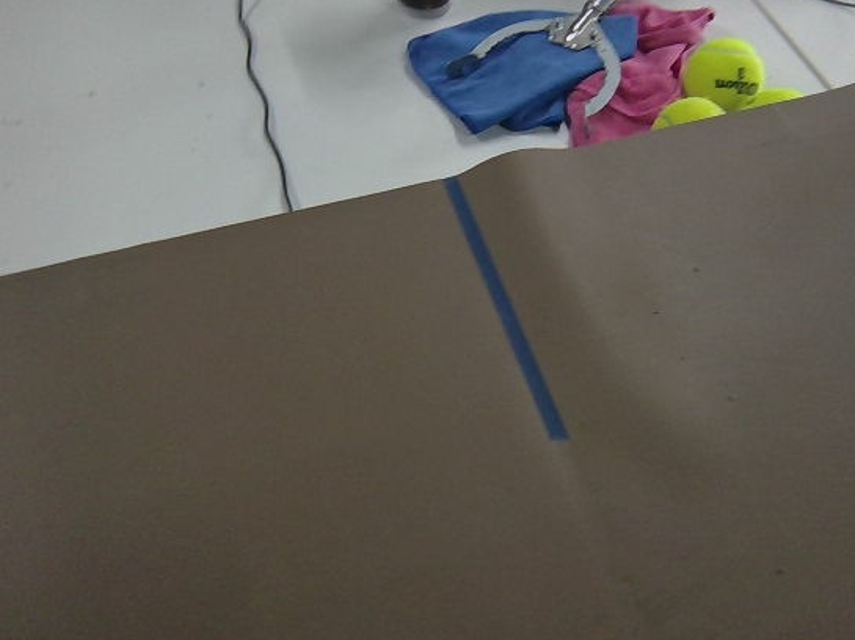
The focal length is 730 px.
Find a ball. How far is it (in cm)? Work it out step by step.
Location: (725, 71)
Endpoints: (690, 58), (761, 86)
Size in pixels = sqrt((761 - 690)**2 + (86 - 58)**2) = 76 px
Actual size ~ 6.4 cm
Depth = focal length * actual size / size in pixels = 730 * 6.4 / 76 = 61.5 cm
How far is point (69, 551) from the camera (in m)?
0.352
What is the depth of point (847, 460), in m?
0.386
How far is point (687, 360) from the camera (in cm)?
41.4
